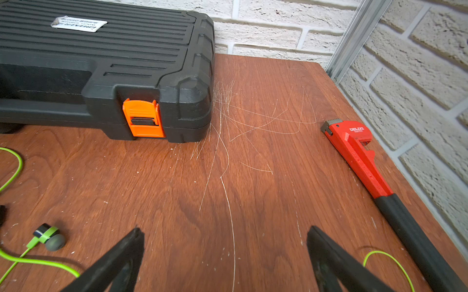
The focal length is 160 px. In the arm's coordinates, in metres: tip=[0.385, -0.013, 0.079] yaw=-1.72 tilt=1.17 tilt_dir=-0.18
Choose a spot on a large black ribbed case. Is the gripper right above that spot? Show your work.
Large black ribbed case: pixel (101, 63)
Spot straight below the gripper: (221, 256)
Offset right in the picture ≈ -0.137 m
Offset up in the picture ≈ 0.148 m
Picture right, in the arm's axes = (cos(yaw), sin(yaw)) = (cos(-1.72), sin(-1.72)) = (-0.149, -0.989)
Picture up, in the arm's axes = (-sin(yaw), cos(yaw)) = (0.989, -0.149)
Move = offset right × picture right + offset up × picture up = -0.137 × (-0.149, -0.989) + 0.148 × (0.989, -0.149) = (0.167, 0.113) m
New position = tip + move = (0.385, -0.013) + (0.167, 0.113) = (0.552, 0.100) m
Distance to move = √(0.167² + 0.113²) = 0.202 m
Lined up (within 0.02 m)? 0.202 ≥ 0.02, so no
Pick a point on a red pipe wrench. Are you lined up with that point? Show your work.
Red pipe wrench: pixel (355, 151)
Spot straight below the gripper: (221, 256)
Offset right in the picture ≈ 0.184 m
Offset up in the picture ≈ 0.120 m
Picture right, in the arm's axes = (cos(yaw), sin(yaw)) = (cos(-1.72), sin(-1.72)) = (-0.149, -0.989)
Picture up, in the arm's axes = (-sin(yaw), cos(yaw)) = (0.989, -0.149)
Move = offset right × picture right + offset up × picture up = 0.184 × (-0.149, -0.989) + 0.120 × (0.989, -0.149) = (0.091, -0.200) m
New position = tip + move = (0.385, -0.013) + (0.091, -0.200) = (0.476, -0.213) m
Distance to move = √(0.091² + (-0.200)²) = 0.220 m
Lined up (within 0.02 m)? 0.220 ≥ 0.02, so no
